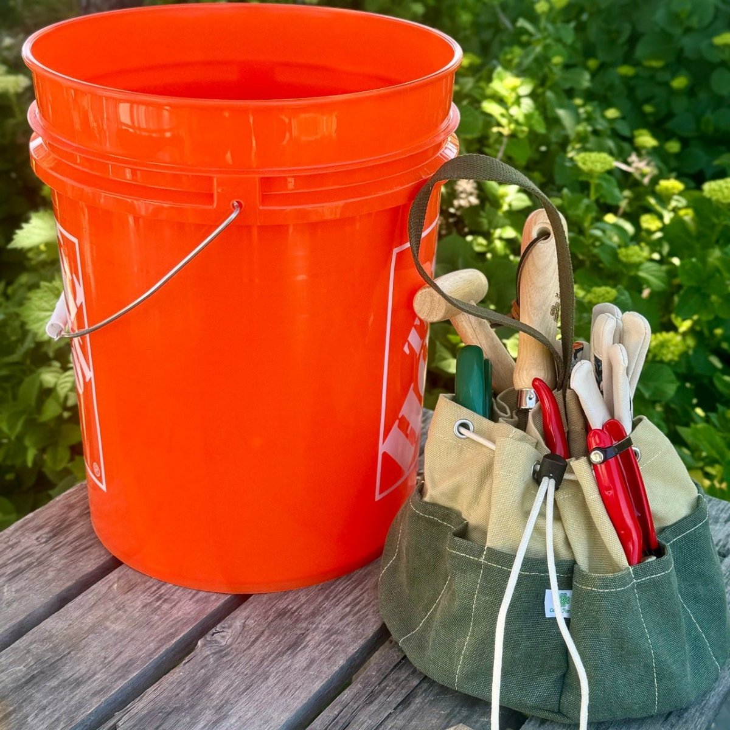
**Question:** 1cm of clearance, enough for the green handled tool seen at x=474, y=380? (Y/N)
**Answer:** N

**Question:** Quick check: width of the white drawstring cord seen at x=508, y=597?
**Answer:** 0.4cm

**Question:** Report the point-to-point distance between the white drawstring cord seen at x=508, y=597 and the bag shoulder strap seen at x=561, y=247.
**Answer:** Best guess: 24.1cm.

